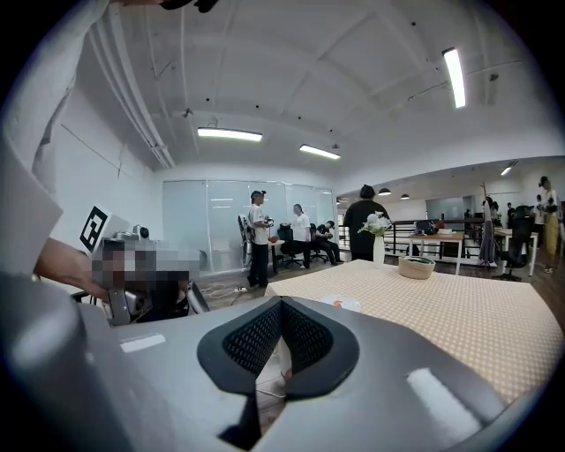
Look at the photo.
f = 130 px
Tell me the distance between pixel (324, 238) and pixel (219, 149). Measure in feet. Answer in JSON. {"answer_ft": 12.1}
How far off is pixel (301, 132) from whoever took this picture (feet)? Answer in JSON. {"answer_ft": 9.7}
Depth estimate for pixel (330, 136), please. Measure in feet. Answer in JSON. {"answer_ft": 10.8}
distance camera pixel (324, 121)
Measure in feet. Answer in JSON. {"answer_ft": 9.2}
Looking at this photo, what's the depth of pixel (301, 264) (feet)? Answer in JSON. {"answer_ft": 11.6}
How far into the scene is pixel (368, 132), counting from the camera (feet)? Answer in JSON. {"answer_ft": 9.8}
Camera distance of pixel (219, 149) (feet)? Answer in JSON. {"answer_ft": 9.9}
depth of pixel (324, 238)
Measure in feet. Answer in JSON. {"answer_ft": 11.5}
